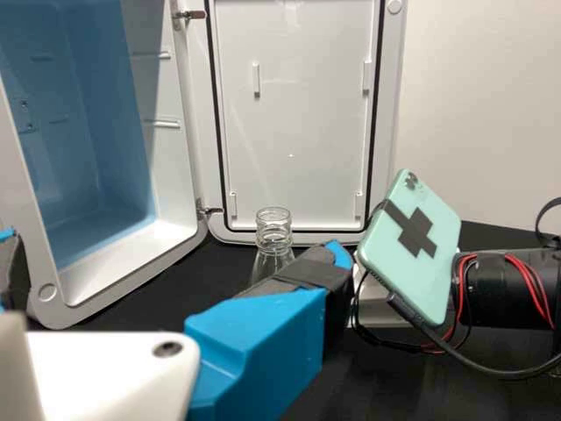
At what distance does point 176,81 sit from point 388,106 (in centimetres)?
27.0

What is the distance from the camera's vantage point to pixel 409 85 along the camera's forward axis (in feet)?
2.030

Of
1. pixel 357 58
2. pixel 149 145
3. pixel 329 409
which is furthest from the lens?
pixel 149 145

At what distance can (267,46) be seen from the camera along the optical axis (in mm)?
478

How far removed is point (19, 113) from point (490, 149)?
68.2 cm

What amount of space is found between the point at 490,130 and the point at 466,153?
47mm

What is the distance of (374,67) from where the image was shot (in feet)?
1.555

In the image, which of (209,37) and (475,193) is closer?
(209,37)

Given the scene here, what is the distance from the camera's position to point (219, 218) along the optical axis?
0.574m

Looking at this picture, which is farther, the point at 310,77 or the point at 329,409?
the point at 310,77

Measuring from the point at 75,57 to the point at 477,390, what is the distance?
64.8cm

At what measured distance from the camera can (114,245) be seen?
54.0 cm

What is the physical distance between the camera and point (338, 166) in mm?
532

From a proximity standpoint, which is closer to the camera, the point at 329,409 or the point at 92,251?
the point at 329,409

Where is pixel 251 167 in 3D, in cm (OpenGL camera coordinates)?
(-3.8, 6.3, -54.5)

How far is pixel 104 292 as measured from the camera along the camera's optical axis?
45.0 centimetres

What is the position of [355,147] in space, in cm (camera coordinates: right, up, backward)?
(10.2, 8.5, -51.9)

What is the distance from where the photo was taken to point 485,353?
0.381 m

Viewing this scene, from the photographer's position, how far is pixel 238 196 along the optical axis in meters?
0.564

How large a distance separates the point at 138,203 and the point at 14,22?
0.284 m

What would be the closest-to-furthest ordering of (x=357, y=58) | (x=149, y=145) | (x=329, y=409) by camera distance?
(x=329, y=409) → (x=357, y=58) → (x=149, y=145)

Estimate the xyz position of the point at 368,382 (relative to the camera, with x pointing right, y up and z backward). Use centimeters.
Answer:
(8.0, -15.2, -35.1)

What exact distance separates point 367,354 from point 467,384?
8.7 centimetres
